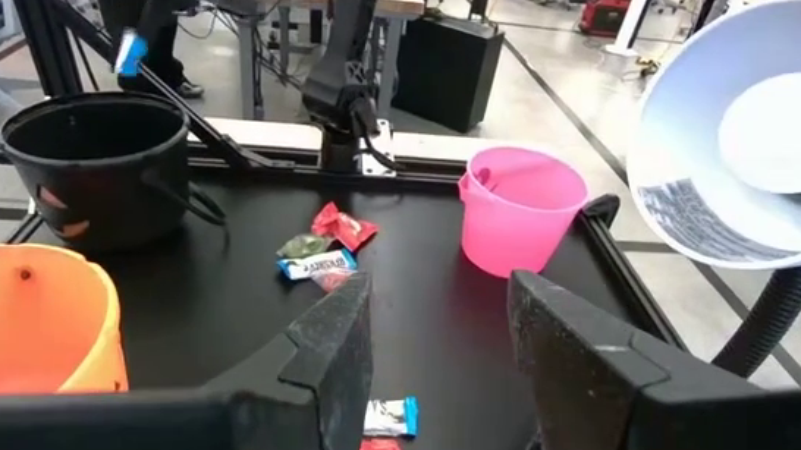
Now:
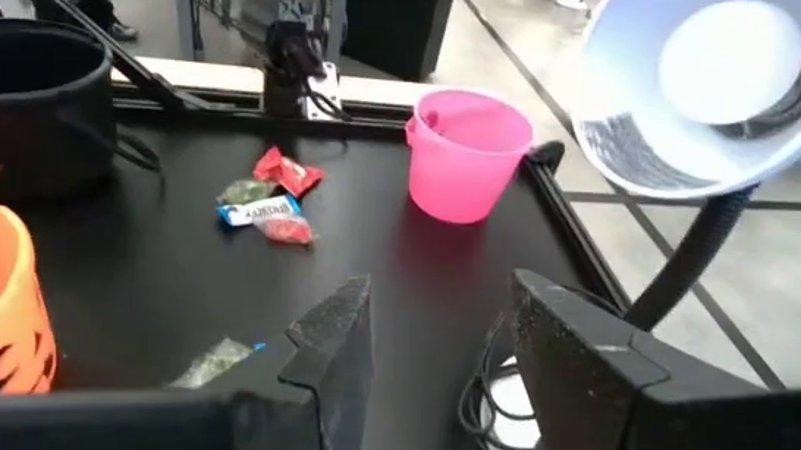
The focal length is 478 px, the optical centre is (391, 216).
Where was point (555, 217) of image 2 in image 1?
[610, 270]
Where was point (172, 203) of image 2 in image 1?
[236, 256]
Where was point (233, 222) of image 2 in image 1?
[292, 275]
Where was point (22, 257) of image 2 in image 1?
[110, 312]
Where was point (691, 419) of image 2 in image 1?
on the gripper
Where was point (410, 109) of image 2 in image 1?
[461, 164]
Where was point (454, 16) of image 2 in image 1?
[501, 67]
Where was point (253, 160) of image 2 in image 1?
[311, 215]
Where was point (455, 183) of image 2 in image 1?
[509, 239]
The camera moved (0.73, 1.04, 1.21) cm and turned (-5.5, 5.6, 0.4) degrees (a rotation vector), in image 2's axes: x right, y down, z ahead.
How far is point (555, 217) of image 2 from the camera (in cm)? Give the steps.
Match in image 1: (610, 270)
Lens distortion: small
With the camera's turn undone = (610, 270) rotated by (5.5, -5.6, -0.4) degrees = (555, 221)
Shift in y = 221 - 217 = 4 px, too small to triangulate
Estimated depth: about 63.1 cm
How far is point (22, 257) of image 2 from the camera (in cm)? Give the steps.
Match in image 1: (110, 312)
Lens distortion: small
With the camera's turn undone = (110, 312) rotated by (5.5, -5.6, -0.4) degrees = (49, 272)
Shift in x = 49 - 22 = 27 px
Pixels from centre = 49 - 391 = -342 px
Depth = (focal length * move right - pixels from centre * move ahead) / shift = (478 * 0.73 - (-342) * 1.21) / 27 = (348.94 - (-413.82)) / 27 = 762.76 / 27 = 28.3 cm
